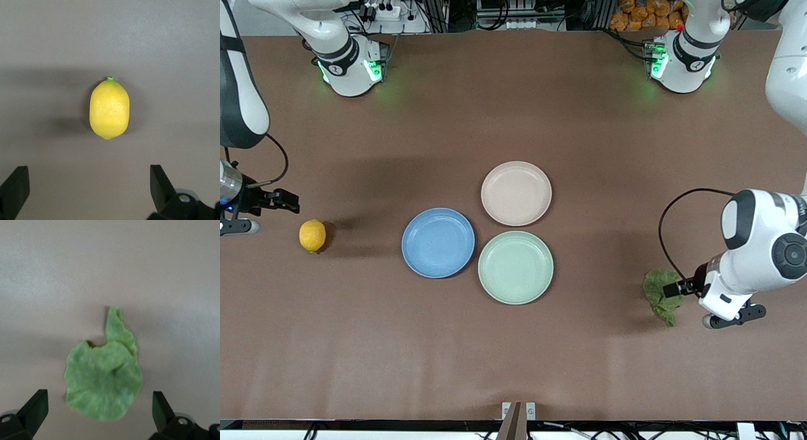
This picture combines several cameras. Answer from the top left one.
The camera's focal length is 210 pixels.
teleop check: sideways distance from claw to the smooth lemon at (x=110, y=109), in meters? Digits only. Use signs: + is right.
+0.021
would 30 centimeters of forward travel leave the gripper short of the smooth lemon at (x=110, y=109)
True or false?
false
